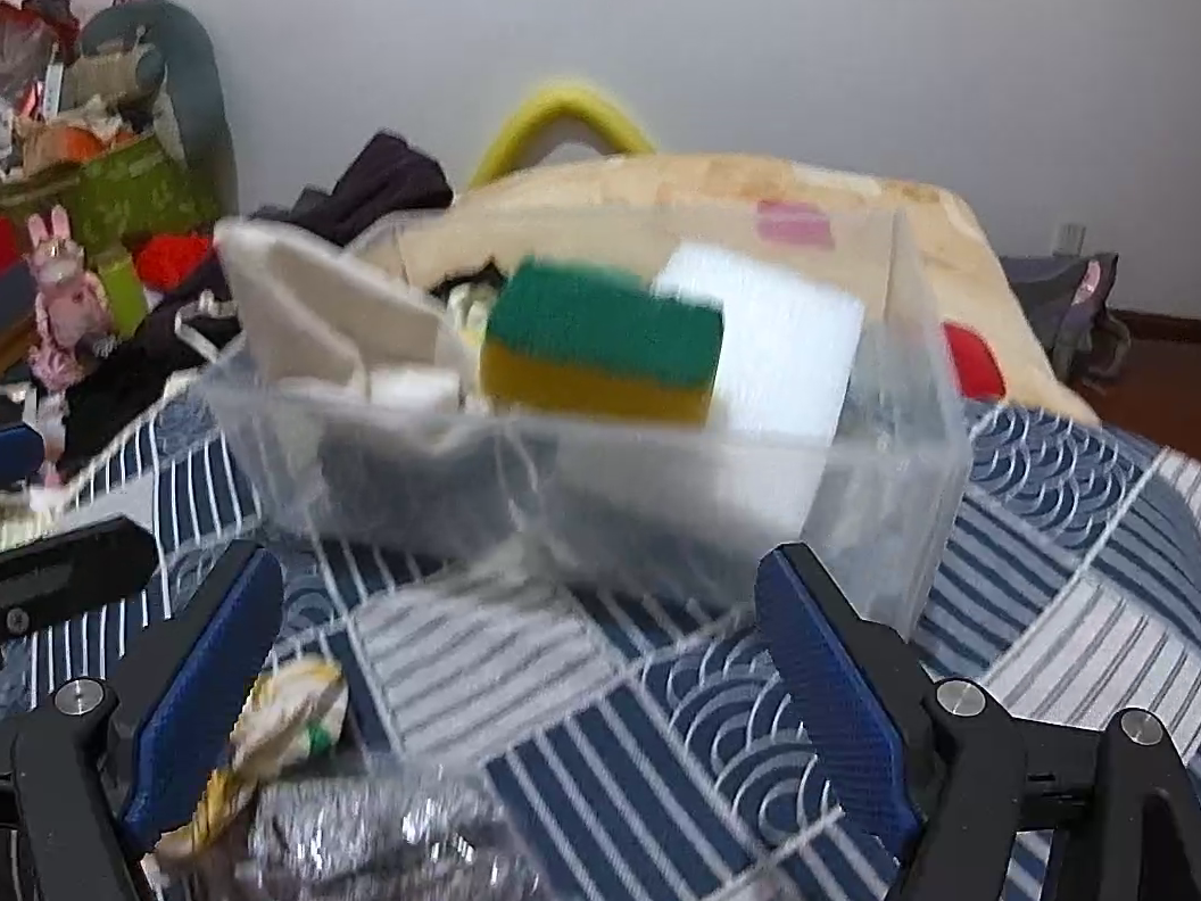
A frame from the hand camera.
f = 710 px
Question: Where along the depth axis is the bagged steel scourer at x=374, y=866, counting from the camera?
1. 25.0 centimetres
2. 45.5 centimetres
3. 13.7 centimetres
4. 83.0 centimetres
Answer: 3.

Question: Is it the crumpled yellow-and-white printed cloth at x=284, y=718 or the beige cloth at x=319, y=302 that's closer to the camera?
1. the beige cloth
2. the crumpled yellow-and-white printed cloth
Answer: 2.

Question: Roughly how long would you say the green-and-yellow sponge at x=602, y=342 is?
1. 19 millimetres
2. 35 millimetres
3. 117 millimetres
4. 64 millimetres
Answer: 4.

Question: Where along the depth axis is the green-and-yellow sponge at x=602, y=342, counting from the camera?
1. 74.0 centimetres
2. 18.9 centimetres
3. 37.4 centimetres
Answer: 2.

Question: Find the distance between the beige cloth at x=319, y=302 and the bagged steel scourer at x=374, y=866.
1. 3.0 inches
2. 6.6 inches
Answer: 2.

